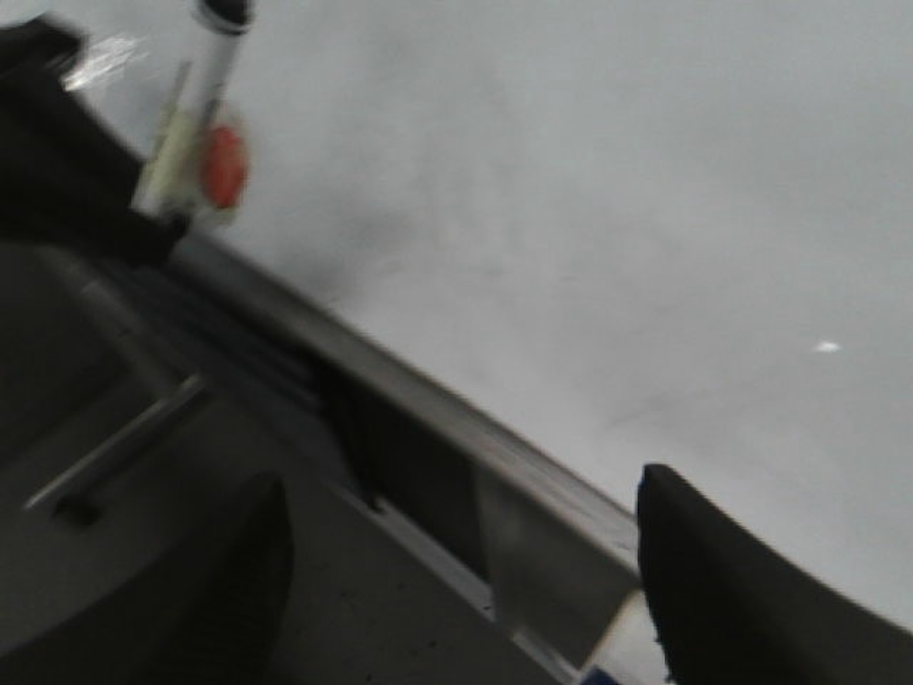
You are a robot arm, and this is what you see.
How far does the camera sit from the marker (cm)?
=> Measured from the camera, the marker is 24.8 cm away.
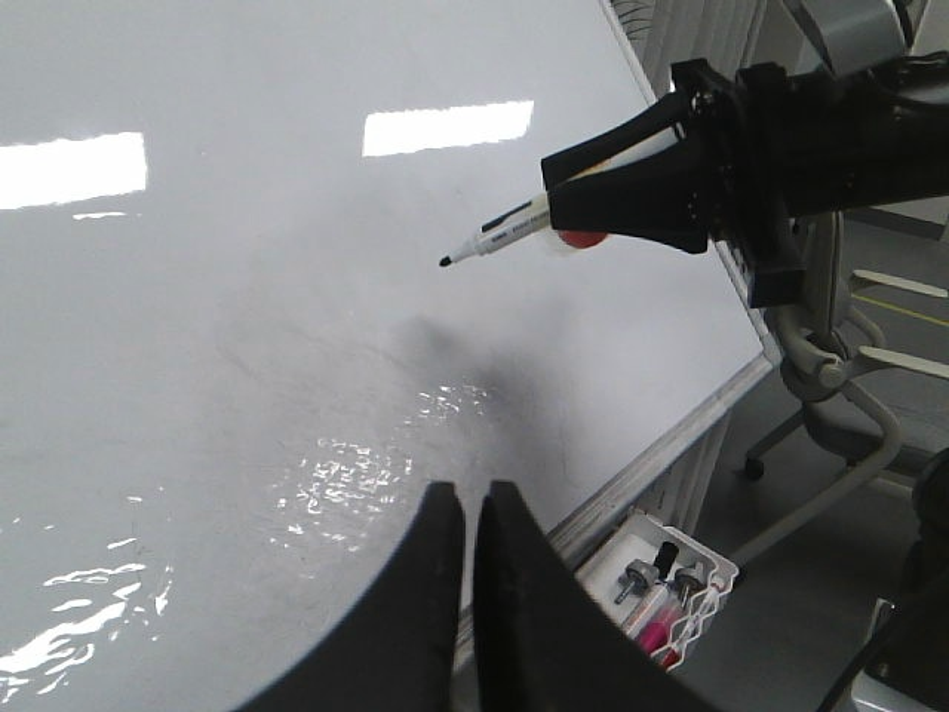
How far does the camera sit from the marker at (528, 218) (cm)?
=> Measured from the camera, the marker at (528, 218) is 34.6 cm away.
